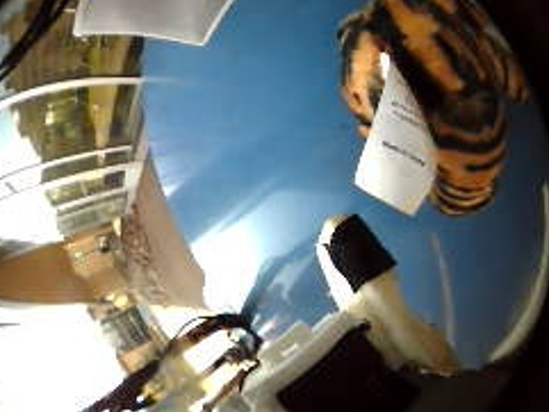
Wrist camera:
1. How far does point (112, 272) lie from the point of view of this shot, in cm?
454.0 cm
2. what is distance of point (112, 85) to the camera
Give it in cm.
92.4 cm
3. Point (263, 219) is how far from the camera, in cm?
19.5 cm
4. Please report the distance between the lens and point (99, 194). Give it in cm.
205.9 cm
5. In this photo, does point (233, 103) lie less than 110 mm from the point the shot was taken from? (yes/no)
No
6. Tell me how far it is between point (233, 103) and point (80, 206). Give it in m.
3.884 m
